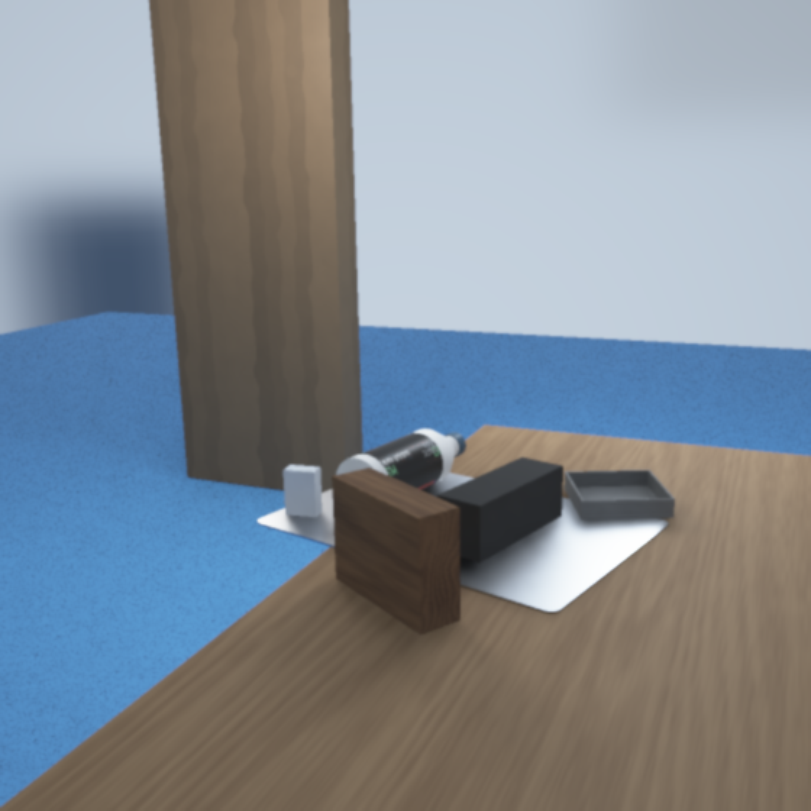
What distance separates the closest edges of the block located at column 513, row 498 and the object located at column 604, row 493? about 18 mm
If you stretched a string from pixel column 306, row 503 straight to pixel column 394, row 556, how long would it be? about 256 mm
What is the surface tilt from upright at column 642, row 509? about 0 deg
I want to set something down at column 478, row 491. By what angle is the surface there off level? about 0 deg
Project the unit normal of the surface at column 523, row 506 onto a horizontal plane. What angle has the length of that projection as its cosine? about 0 deg
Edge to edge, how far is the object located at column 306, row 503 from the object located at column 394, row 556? about 142 mm
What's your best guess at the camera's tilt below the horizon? about 14 deg
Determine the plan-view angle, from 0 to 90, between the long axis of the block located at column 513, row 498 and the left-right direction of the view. about 50 deg
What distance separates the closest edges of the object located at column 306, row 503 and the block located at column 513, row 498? about 158 mm
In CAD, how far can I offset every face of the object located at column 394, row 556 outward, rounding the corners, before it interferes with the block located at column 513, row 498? about 70 mm
